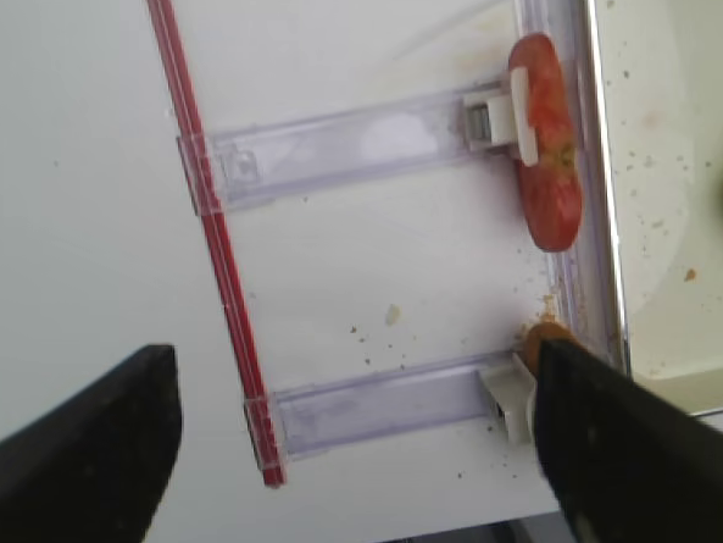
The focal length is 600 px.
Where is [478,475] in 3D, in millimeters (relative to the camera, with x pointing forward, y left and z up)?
(330, -63, -110)

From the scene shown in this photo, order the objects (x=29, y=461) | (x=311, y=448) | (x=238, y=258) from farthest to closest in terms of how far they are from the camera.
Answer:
(x=311, y=448), (x=238, y=258), (x=29, y=461)

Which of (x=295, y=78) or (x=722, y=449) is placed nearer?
(x=722, y=449)

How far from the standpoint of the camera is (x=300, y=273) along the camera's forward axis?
11.73 inches

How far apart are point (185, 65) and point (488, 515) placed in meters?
0.280

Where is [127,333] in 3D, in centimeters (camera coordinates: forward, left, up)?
(30.2, 11.8, -3.1)

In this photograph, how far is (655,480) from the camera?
0.081 meters

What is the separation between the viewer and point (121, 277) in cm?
29.4

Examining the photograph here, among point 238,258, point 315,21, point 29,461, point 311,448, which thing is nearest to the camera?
point 29,461

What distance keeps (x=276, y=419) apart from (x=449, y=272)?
0.118m

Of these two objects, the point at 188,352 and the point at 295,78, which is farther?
the point at 188,352

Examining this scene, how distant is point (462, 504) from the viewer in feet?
1.095

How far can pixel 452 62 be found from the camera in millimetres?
276

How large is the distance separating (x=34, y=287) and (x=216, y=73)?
137mm

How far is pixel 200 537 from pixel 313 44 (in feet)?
0.866

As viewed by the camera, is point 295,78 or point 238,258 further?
point 238,258

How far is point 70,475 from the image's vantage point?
0.080 meters

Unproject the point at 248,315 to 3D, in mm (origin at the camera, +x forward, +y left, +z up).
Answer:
(302, 57, -22)

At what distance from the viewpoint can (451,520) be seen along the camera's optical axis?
336mm

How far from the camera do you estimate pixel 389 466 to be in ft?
1.071

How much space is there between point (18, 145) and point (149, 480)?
23.0 cm

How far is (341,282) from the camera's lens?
0.300 metres

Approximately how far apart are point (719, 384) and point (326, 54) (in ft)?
0.839
